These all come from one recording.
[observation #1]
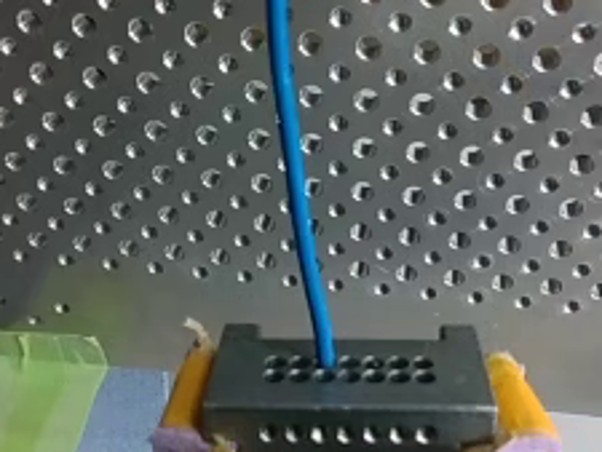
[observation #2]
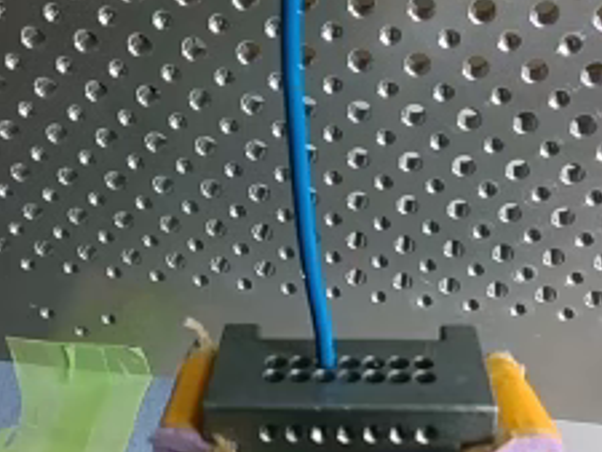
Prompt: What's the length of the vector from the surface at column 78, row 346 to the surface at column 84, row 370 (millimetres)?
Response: 17mm

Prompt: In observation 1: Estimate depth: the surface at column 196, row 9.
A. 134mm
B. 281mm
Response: B.

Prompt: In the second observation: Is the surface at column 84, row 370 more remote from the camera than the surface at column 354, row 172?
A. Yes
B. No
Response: A.

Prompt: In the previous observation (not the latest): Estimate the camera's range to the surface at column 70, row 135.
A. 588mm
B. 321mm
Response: B.

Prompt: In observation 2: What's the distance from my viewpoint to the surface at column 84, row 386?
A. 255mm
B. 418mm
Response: B.

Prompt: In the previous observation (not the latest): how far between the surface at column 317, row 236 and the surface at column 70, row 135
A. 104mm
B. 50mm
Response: A.

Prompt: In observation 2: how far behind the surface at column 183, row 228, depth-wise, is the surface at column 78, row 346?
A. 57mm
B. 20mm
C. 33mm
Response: A.

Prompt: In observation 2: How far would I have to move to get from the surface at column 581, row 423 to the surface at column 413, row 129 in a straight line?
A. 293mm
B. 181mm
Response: B.

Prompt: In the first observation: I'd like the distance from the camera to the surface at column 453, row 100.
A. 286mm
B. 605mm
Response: A.

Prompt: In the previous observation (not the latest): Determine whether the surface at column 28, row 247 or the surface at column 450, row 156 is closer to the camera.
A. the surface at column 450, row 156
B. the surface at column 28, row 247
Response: A.

